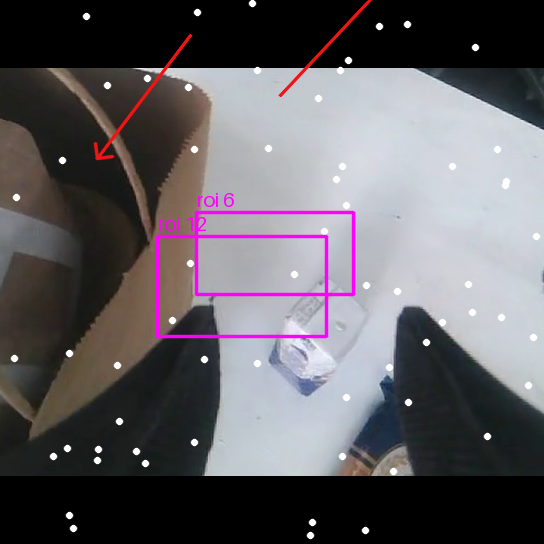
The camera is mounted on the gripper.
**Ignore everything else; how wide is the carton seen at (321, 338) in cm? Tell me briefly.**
I'd say 4.5 cm.

